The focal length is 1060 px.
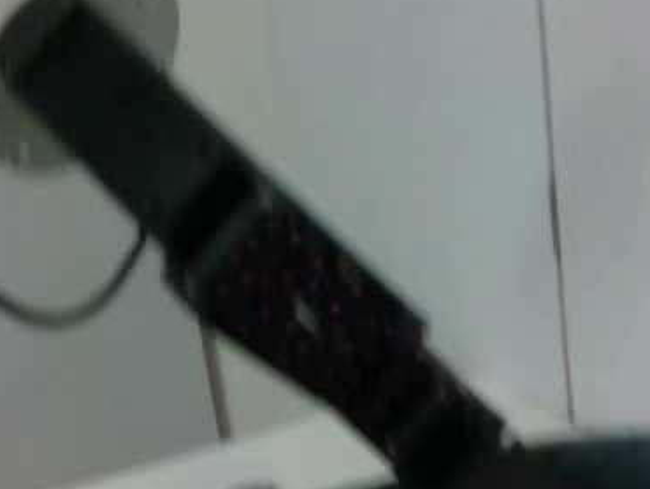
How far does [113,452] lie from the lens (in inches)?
56.45

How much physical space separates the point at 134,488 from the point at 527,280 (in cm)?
26.8

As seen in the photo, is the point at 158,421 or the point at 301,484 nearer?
the point at 301,484

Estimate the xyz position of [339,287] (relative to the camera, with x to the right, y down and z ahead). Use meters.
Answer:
(0.003, 0.008, 0.199)

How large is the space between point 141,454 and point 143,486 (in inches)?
32.42

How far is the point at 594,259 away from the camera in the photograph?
0.560 m

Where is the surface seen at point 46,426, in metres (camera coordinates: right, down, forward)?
(-0.372, 0.243, 1.394)

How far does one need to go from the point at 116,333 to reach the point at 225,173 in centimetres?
122.7

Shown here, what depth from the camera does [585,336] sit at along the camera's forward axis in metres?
0.589

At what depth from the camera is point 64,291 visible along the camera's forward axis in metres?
1.352

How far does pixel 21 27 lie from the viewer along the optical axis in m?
0.220

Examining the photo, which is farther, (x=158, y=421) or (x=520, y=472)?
(x=158, y=421)

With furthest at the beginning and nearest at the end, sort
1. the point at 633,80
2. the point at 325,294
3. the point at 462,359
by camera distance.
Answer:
the point at 462,359 > the point at 633,80 > the point at 325,294

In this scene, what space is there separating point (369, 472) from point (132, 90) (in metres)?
0.459

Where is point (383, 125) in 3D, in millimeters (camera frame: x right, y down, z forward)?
(39, -79, 719)

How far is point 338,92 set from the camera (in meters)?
0.768

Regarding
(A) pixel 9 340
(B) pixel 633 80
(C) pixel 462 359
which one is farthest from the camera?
(A) pixel 9 340

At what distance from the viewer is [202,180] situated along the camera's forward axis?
20.0cm

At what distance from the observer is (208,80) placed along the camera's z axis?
39.01 inches

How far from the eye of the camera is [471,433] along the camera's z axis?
0.216m

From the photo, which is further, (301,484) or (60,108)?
(301,484)

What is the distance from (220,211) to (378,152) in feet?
1.788
